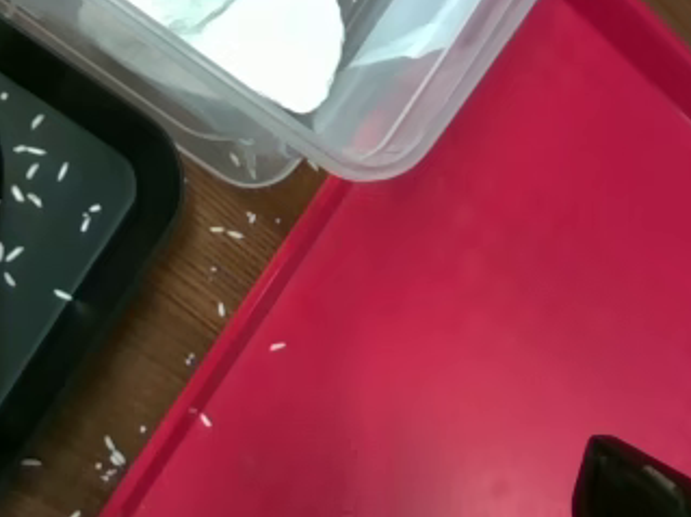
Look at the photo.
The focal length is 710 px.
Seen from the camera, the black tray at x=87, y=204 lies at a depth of 0.245 m.
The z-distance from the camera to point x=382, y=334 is 0.298 m.
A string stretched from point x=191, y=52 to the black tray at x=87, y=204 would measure 0.109 m.
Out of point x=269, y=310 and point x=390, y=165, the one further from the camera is point x=269, y=310.
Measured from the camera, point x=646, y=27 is 0.325 m away.
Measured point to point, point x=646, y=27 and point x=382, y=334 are 0.179 m apart.
